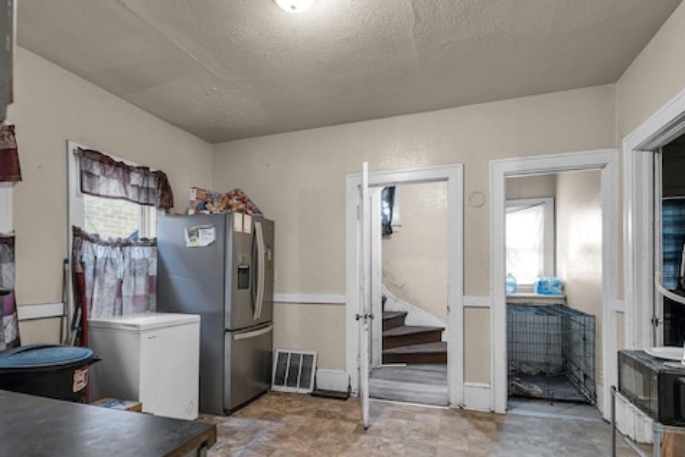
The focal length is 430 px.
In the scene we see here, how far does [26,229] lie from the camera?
2541mm

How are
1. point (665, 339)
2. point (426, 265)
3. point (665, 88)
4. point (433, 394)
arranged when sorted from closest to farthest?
point (665, 88) < point (665, 339) < point (433, 394) < point (426, 265)

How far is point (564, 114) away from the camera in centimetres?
363

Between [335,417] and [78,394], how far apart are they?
2044 mm

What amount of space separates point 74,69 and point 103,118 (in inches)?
15.6

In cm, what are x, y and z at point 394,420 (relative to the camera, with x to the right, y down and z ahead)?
(40, 153, 334)

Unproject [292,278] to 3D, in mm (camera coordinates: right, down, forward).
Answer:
(-522, 516, 4244)

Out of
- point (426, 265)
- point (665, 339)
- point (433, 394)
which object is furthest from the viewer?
point (426, 265)

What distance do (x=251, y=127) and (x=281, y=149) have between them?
0.38 m

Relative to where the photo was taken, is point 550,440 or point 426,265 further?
point 426,265

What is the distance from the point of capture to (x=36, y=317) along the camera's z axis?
254 cm

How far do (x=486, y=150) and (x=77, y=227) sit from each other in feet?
10.8

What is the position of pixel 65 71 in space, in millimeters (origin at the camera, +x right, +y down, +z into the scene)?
(-1920, -1084, 2862)

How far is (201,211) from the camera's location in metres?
3.80

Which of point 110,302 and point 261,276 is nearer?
point 110,302

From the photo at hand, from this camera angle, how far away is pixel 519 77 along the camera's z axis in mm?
3348

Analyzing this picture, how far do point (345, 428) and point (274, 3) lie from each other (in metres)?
2.82

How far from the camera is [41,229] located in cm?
263

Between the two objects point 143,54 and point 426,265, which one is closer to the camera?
point 143,54

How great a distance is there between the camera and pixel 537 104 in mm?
3708

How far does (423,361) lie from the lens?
5.35 m

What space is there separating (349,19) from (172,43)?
43.5 inches

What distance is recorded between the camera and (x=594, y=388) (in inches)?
151
